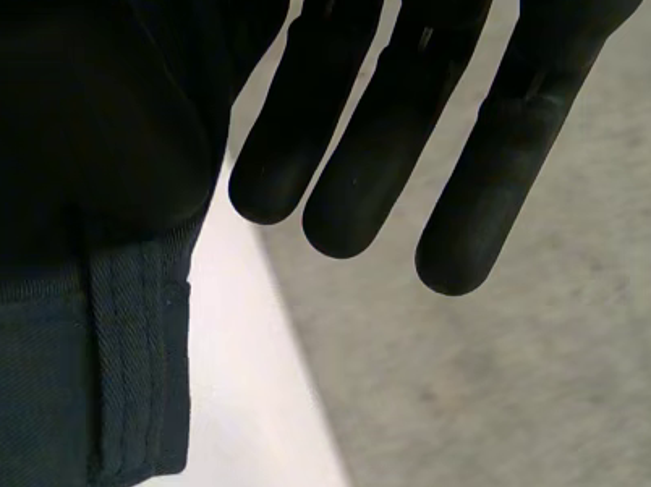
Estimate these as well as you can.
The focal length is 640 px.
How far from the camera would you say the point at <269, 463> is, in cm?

Roughly 47.4 cm.

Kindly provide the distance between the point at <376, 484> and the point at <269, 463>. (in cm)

That's roughly 20.4 cm.

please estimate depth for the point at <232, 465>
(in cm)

Estimated at 41.4 cm.

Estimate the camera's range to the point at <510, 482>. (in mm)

Roughly 612 mm.

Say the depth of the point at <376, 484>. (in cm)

Around 63.9 cm.

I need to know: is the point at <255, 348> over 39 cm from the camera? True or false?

true

